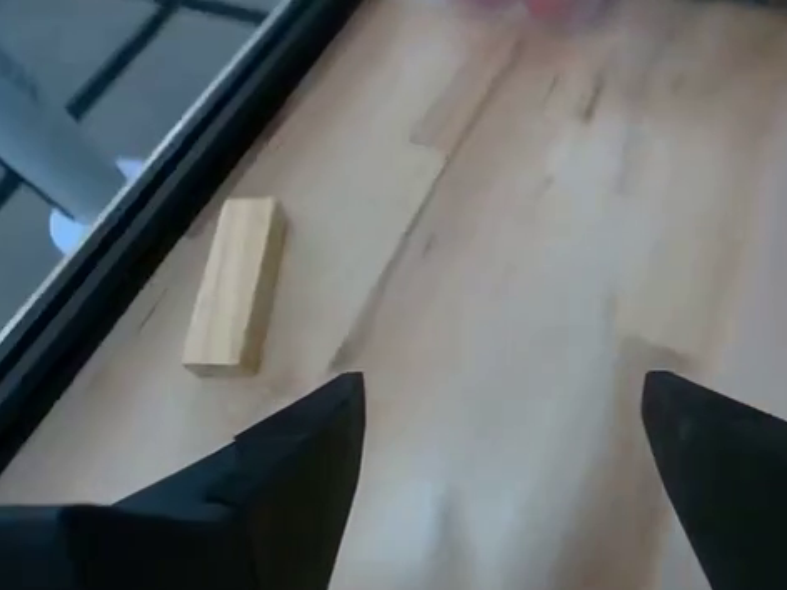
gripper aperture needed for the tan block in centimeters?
2.9 cm.

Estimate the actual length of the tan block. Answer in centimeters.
7.9 cm.

